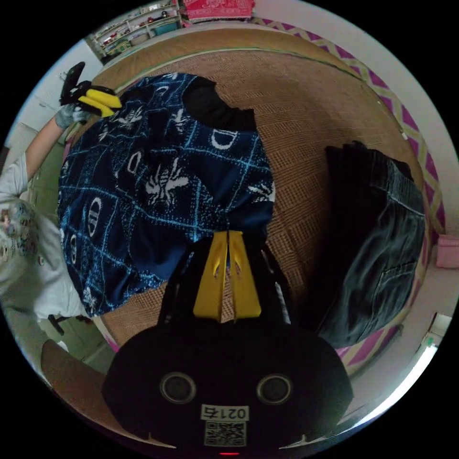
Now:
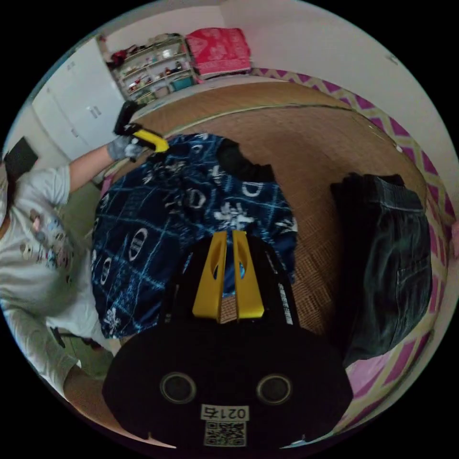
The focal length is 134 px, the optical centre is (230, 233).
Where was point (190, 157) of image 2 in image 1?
[151, 101]
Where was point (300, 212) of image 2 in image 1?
[282, 175]
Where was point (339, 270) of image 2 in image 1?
[318, 251]
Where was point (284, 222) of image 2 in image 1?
[260, 187]
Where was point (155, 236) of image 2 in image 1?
[110, 206]
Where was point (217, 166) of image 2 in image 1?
[182, 109]
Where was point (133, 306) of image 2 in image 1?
[102, 284]
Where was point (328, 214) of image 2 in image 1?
[317, 183]
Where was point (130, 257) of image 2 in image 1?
[90, 233]
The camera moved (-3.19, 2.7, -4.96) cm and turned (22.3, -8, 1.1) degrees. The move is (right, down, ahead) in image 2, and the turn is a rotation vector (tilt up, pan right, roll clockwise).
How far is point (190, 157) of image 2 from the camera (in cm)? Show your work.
In image 1: (151, 101)
Lens distortion: too large to triangulate
Depth ≈ 36.4 cm
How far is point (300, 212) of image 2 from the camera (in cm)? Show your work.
In image 1: (282, 175)
Lens distortion: too large to triangulate
Depth ≈ 26.1 cm
